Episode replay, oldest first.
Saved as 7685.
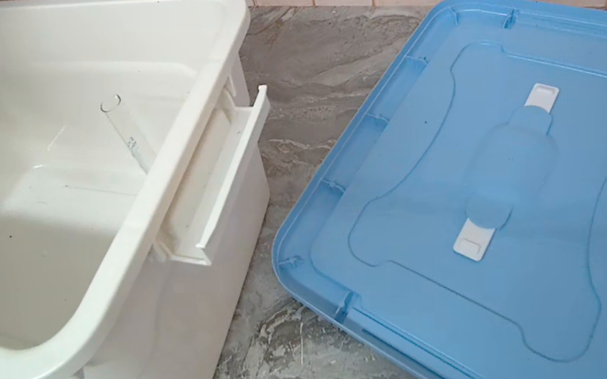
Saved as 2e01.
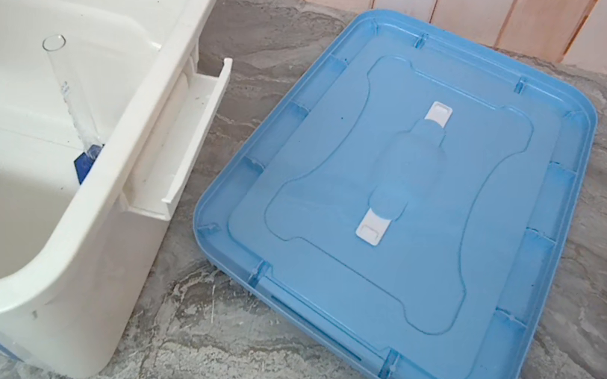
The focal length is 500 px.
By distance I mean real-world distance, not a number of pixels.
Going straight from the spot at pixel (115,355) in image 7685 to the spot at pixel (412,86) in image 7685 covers 0.331 meters.
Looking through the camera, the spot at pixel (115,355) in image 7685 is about 0.219 meters away.
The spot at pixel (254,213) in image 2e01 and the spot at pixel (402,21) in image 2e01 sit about 0.271 meters from each other.
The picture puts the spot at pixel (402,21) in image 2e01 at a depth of 0.532 meters.
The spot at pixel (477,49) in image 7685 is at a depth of 0.461 meters.
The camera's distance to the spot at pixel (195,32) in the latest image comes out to 0.262 meters.
